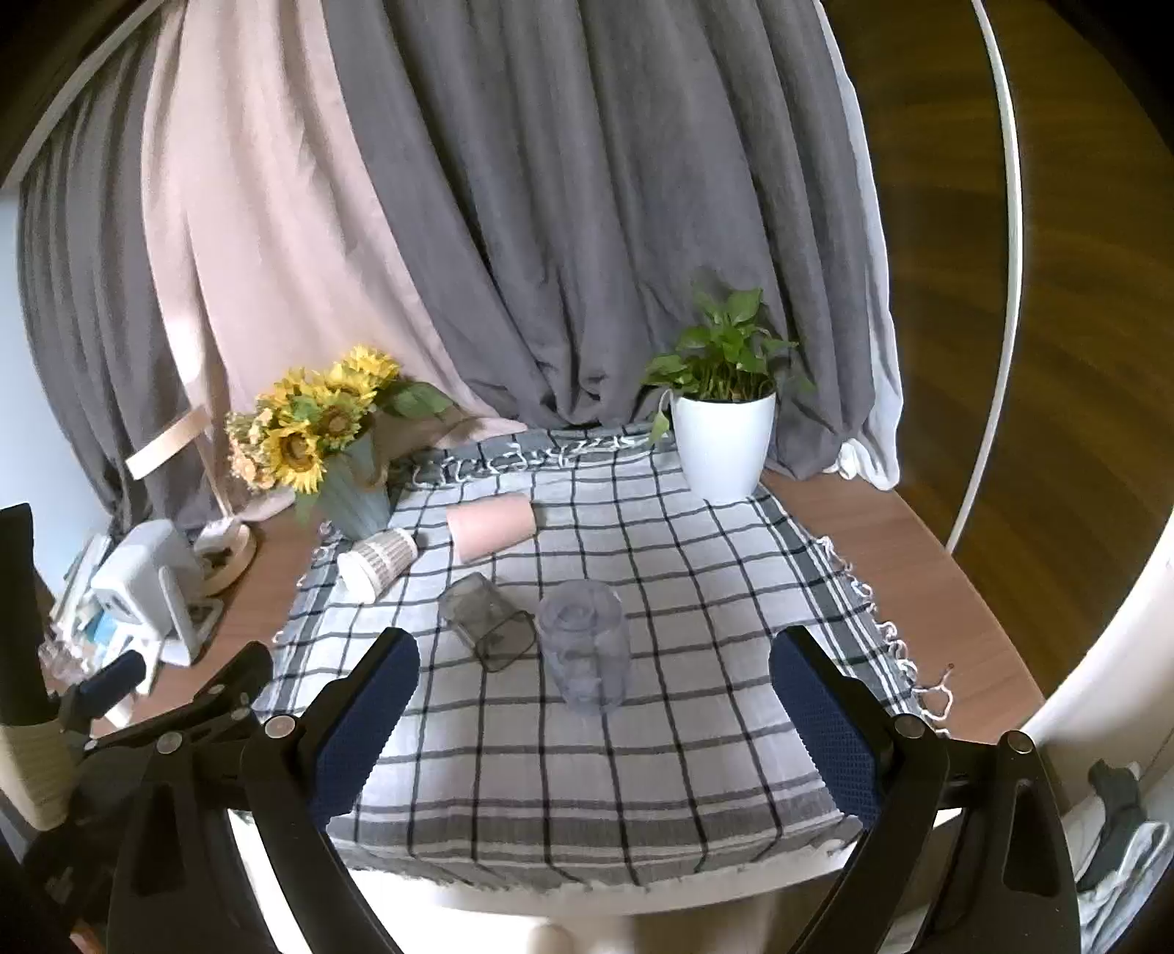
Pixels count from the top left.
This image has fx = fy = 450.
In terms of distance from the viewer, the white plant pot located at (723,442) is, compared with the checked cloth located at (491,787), farther.
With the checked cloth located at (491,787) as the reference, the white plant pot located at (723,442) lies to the right in the picture.
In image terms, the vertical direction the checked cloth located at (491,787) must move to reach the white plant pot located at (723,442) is up.
